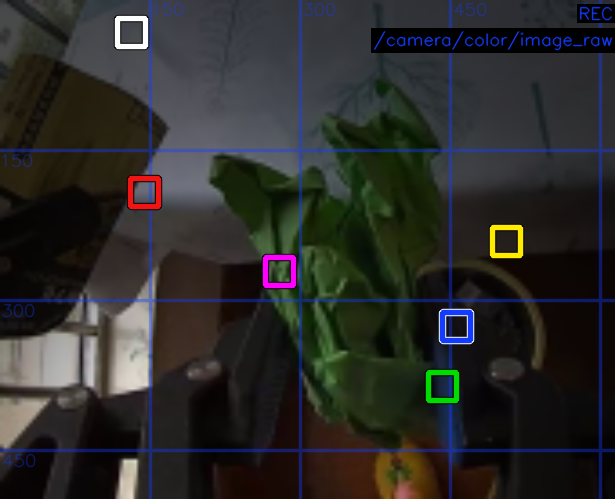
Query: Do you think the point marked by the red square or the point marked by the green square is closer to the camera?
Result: the point marked by the green square
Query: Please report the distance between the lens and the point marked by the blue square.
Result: 92 millimetres
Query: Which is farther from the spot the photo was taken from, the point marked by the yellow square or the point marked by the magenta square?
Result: the point marked by the yellow square
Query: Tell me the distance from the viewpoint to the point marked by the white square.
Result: 348 millimetres
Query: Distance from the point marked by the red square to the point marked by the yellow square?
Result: 235 millimetres
